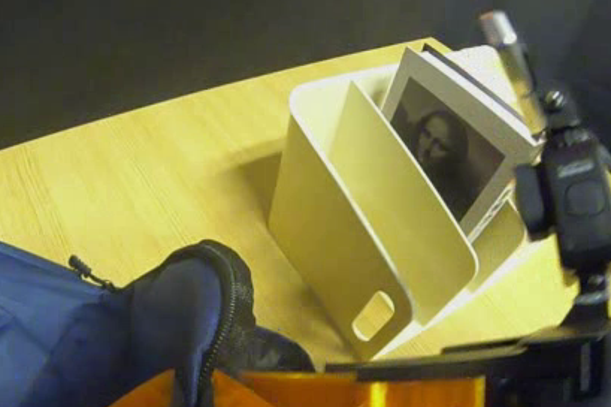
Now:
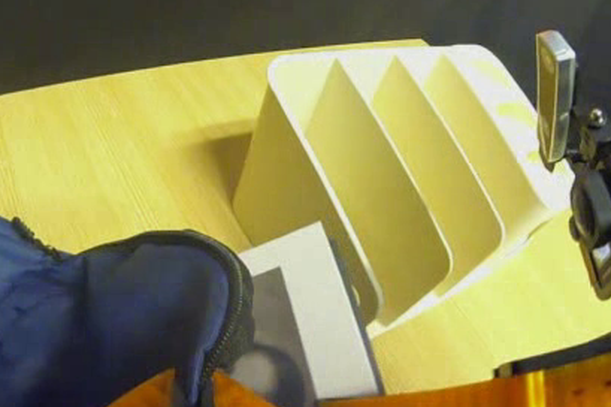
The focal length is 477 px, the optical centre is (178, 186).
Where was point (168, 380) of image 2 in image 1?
on the gripper
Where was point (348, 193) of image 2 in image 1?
[374, 205]
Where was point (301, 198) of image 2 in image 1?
[330, 214]
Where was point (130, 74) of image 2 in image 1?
[157, 106]
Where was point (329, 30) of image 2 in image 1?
[343, 43]
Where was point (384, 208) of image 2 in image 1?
[408, 215]
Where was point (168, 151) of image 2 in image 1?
[202, 180]
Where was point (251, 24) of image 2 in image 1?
[266, 47]
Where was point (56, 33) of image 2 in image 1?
[82, 76]
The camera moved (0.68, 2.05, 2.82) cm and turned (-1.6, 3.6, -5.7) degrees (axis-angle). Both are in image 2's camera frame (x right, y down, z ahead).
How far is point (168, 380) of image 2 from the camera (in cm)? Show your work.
In image 1: it moves with the camera, so can't triangulate
Estimated depth ~ 12.9 cm
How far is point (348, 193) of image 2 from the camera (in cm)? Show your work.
In image 1: (374, 205)
Lens distortion: too large to triangulate
Estimated depth ~ 43.4 cm
